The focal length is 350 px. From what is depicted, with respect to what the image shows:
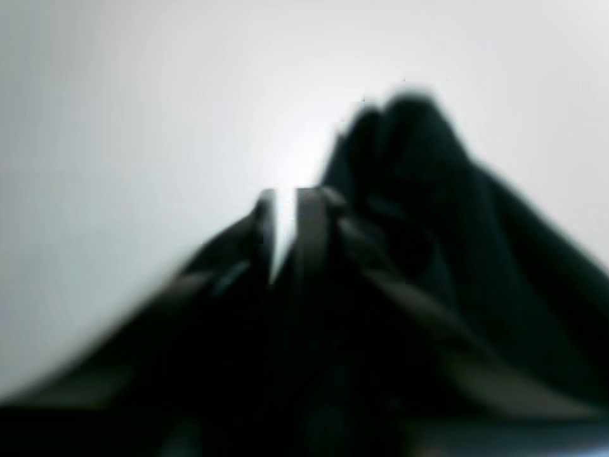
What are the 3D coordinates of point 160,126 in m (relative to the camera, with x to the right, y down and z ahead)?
(-0.063, -0.044, 0.148)

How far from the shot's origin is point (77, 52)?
0.472ft

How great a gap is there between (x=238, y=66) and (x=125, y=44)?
5.1 cm

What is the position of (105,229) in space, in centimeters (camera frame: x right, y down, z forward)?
(-7.8, 0.0, 13.2)

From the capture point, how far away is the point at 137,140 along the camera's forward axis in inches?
5.65

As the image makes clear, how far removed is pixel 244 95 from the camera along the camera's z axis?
164mm

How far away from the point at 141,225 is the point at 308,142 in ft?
0.279

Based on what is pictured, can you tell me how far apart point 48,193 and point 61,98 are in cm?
4.1

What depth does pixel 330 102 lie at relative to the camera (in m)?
0.177

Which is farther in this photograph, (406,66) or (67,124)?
(406,66)

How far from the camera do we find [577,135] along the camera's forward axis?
0.760 feet

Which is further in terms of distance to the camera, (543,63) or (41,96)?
(543,63)

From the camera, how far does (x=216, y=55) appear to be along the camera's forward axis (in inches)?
6.45

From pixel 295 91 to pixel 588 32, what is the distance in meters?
0.245

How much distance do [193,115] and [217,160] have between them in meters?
0.023

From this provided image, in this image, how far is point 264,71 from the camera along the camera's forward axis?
0.170 meters

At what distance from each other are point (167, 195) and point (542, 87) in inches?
9.63

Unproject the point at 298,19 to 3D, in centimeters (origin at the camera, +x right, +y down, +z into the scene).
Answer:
(-0.4, -11.1, 18.3)

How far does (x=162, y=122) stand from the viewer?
0.488 ft

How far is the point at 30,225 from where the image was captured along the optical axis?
12.4cm
